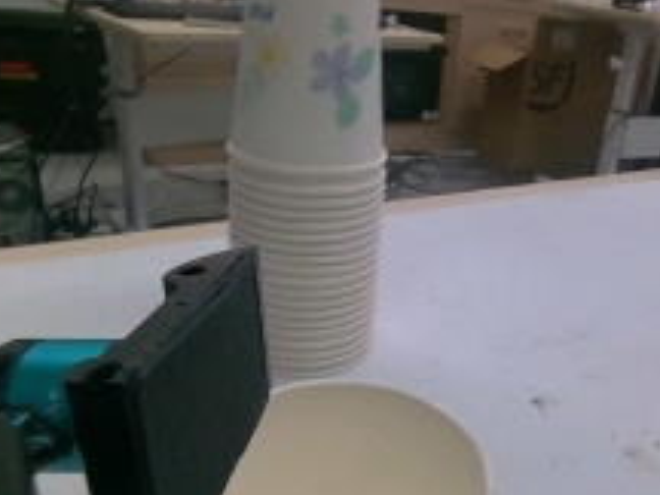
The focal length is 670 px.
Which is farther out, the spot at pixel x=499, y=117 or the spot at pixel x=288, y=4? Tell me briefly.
The spot at pixel x=499, y=117 is further.

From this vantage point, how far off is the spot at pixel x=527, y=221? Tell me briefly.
Its depth is about 53.1 centimeters.

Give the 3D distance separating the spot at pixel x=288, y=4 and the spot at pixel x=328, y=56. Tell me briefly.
Roughly 2.4 centimeters.

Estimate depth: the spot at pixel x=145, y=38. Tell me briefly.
I'd estimate 136.2 centimeters.

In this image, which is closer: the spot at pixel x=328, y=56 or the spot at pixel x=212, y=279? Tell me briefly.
The spot at pixel x=212, y=279.

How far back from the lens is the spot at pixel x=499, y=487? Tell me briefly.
The camera is 25.4 centimeters from the spot at pixel x=499, y=487.

